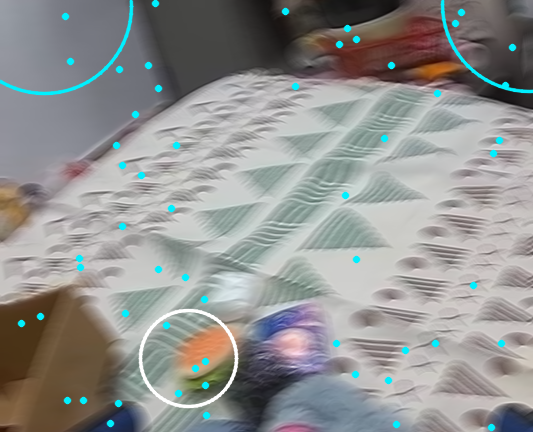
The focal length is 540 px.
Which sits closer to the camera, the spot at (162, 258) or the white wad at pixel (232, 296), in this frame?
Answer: white wad at pixel (232, 296)
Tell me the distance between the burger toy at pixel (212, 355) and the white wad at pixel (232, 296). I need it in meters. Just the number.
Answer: 0.072
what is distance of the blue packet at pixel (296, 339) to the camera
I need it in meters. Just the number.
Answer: 0.430
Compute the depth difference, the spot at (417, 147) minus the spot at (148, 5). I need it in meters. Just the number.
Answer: -1.174
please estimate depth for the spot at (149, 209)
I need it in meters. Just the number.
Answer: 0.718
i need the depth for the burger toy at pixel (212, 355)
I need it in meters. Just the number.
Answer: 0.431
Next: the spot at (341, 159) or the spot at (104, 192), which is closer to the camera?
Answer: spot at (341, 159)
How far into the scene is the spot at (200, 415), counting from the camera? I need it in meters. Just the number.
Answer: 0.423
